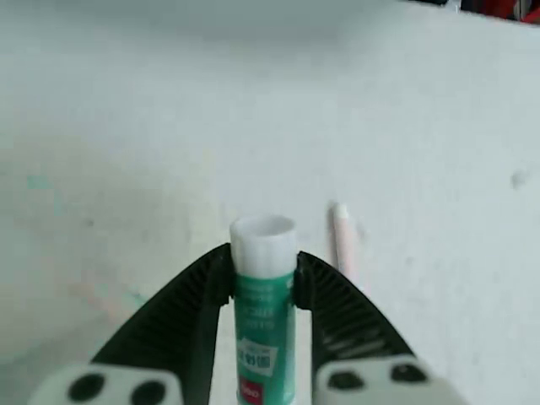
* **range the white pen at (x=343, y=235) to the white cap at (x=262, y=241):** 22.8 centimeters
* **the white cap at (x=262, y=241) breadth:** 2.2 centimeters
